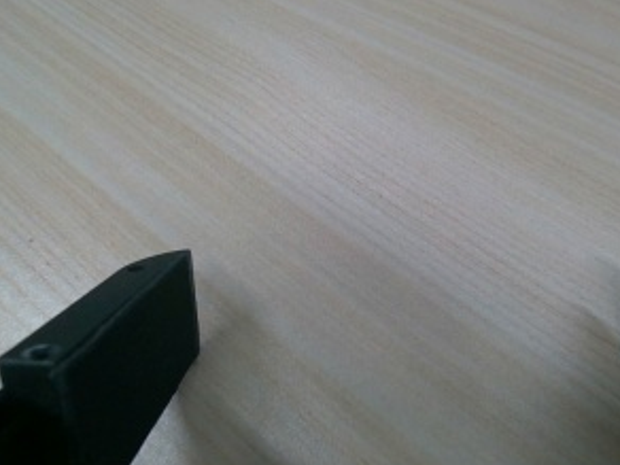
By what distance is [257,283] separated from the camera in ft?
0.35

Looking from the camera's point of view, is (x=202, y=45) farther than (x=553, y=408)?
Yes

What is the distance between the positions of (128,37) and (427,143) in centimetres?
10.0

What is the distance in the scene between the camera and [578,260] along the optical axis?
10.1 cm

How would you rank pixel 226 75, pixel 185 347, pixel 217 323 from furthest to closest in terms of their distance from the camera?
pixel 226 75, pixel 217 323, pixel 185 347

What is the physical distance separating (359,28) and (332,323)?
95 millimetres

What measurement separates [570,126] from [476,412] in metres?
0.08

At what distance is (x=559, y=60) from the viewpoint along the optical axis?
0.13 m

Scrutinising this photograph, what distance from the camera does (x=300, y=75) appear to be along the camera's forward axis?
13.7 cm

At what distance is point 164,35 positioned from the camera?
0.15 meters

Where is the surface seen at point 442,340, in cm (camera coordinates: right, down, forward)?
(2.9, 2.3, 9.7)

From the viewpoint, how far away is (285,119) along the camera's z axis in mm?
130

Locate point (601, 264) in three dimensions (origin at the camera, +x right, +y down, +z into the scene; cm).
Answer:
(6.8, 0.7, 10.0)

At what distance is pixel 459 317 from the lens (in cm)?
9.9

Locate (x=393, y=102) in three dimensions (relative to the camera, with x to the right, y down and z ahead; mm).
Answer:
(24, -37, 128)

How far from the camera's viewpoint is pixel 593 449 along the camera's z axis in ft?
0.28

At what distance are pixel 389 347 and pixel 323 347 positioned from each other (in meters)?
0.01

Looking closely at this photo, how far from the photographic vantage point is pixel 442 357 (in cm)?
9.5

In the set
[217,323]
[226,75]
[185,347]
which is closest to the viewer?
[185,347]

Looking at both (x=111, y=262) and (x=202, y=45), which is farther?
(x=202, y=45)

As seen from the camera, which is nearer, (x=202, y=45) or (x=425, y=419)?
(x=425, y=419)

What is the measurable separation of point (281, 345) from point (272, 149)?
2.06 inches

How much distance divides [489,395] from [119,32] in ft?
0.49
